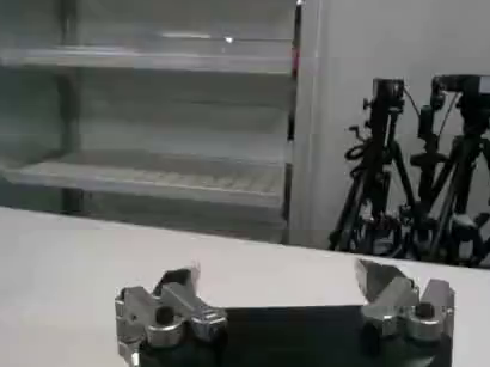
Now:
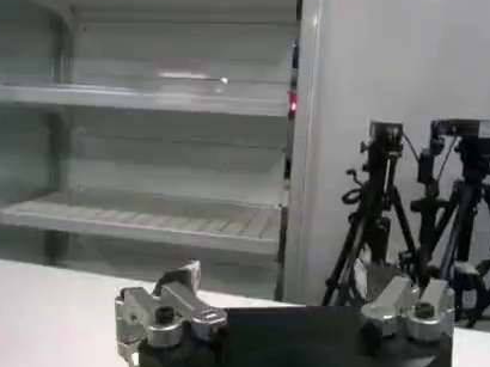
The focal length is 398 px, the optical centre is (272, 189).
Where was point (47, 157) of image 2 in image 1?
[58, 118]
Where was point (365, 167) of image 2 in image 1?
[367, 124]
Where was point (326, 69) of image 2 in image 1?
[330, 26]
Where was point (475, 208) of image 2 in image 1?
[473, 162]
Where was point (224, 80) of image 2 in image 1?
[228, 39]
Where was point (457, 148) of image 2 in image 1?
[457, 104]
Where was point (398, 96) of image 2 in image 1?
[402, 52]
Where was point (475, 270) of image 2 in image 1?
[472, 222]
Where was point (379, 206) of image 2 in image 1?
[380, 161]
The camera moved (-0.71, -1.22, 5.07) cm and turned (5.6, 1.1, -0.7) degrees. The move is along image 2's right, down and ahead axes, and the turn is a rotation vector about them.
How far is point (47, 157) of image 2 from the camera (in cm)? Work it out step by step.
Match in image 1: (58, 118)
Lens distortion: small
With the camera's turn undone = (58, 118) rotated by (-5.6, -1.1, 0.7) degrees = (52, 154)
Parallax in x = 52 − 47 = 5 px, too small to triangulate
Estimated depth ≈ 146.0 cm
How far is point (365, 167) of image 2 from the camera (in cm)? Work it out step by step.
Match in image 1: (367, 124)
Lens distortion: small
With the camera's turn undone = (367, 124) rotated by (-5.6, -1.1, 0.7) degrees = (359, 165)
Parallax in x = 359 − 365 = -6 px, too small to triangulate
Estimated depth ≈ 114.9 cm
